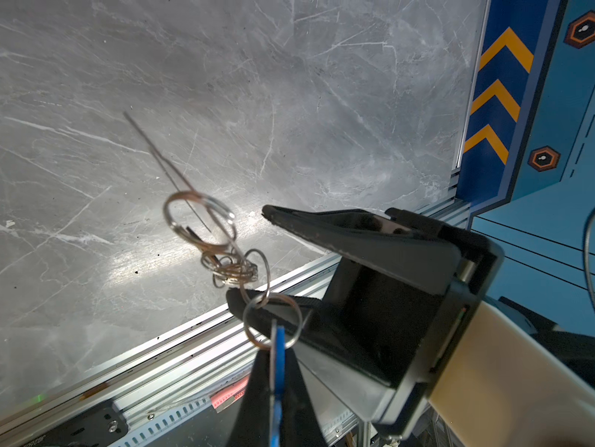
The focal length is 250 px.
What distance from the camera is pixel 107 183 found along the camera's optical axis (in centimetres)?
24.6

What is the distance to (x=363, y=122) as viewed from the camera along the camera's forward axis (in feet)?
1.31

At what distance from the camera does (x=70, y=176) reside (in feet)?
0.75

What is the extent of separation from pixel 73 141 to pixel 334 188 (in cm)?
33.5

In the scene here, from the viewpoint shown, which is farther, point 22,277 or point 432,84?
point 432,84

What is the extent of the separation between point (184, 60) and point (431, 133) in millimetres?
446

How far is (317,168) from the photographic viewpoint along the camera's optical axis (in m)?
0.38

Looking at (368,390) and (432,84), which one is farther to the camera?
(432,84)

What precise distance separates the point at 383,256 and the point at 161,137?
0.26 m

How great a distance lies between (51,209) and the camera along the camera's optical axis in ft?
0.75

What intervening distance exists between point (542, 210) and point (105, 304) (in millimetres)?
797

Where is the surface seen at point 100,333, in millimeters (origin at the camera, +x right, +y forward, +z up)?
(-249, 294, -129)

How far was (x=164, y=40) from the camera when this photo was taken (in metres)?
0.23

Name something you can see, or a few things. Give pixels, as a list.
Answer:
- wire rings (232, 266)

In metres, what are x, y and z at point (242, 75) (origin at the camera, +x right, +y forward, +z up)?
(-0.065, 0.281, 0.159)

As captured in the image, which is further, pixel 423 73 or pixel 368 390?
pixel 423 73

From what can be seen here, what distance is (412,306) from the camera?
12.5 centimetres

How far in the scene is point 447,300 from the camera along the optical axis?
0.11 meters
